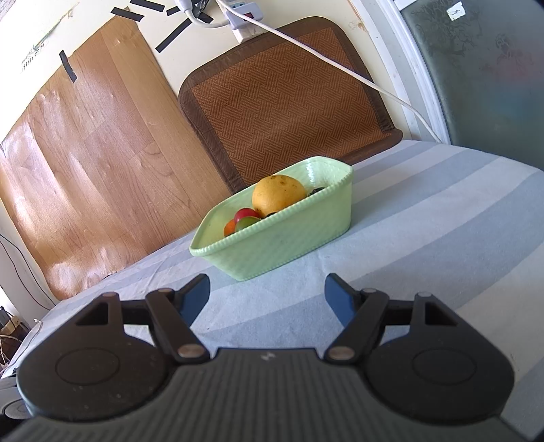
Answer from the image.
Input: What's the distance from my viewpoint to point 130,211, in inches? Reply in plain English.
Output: Seen from the camera, point 130,211 lies at a depth of 22.3 inches.
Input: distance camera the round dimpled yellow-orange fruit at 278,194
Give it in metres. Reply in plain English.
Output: The round dimpled yellow-orange fruit at 278,194 has a depth from the camera of 0.278 metres.
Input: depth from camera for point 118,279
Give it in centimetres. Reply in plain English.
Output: The camera is separated from point 118,279 by 51.1 centimetres.
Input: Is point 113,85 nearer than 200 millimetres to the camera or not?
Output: no
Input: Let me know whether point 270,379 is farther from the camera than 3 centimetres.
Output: yes
